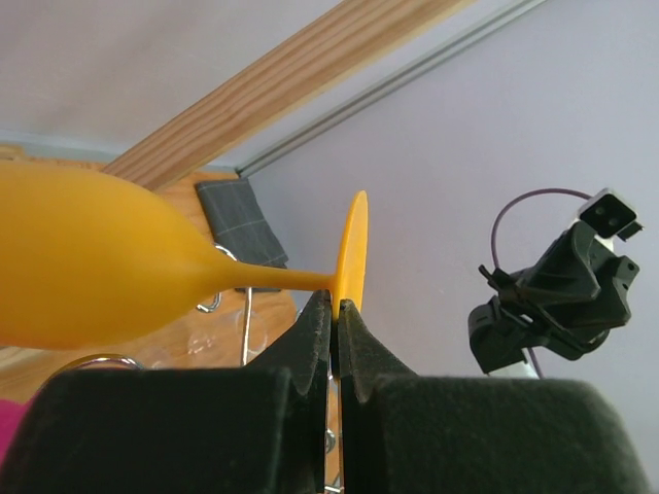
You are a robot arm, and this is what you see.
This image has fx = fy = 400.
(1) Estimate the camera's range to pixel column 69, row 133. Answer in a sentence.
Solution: That's 22.5 in.
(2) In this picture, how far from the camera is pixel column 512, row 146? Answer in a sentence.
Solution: It's about 32.5 in away.
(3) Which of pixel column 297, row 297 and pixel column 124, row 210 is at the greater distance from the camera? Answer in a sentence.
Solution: Pixel column 297, row 297, it's more distant.
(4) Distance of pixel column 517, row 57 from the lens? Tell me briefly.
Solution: About 31.4 in from the camera.
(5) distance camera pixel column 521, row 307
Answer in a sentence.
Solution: I'd estimate 18.9 in.
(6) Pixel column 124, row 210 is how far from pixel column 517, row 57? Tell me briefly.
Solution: Close to 34.2 in.
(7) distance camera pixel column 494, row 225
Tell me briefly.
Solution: 33.5 in, roughly.
